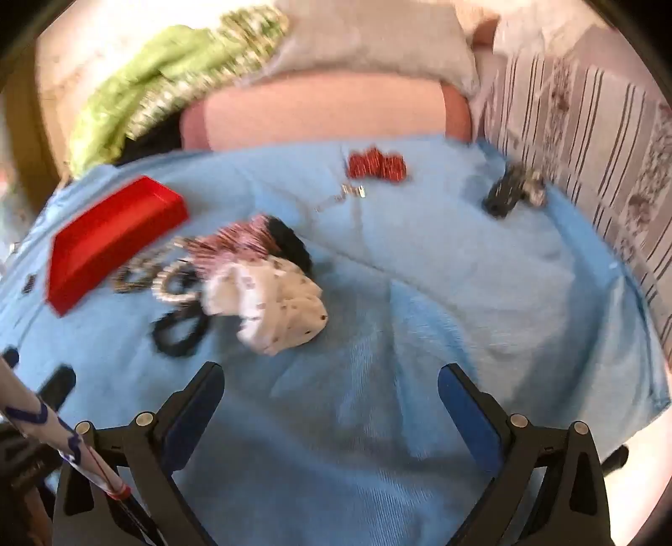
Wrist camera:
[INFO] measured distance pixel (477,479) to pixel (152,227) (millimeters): 404
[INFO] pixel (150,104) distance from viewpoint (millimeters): 449
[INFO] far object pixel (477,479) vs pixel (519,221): pixel (519,221)
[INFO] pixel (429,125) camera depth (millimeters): 550
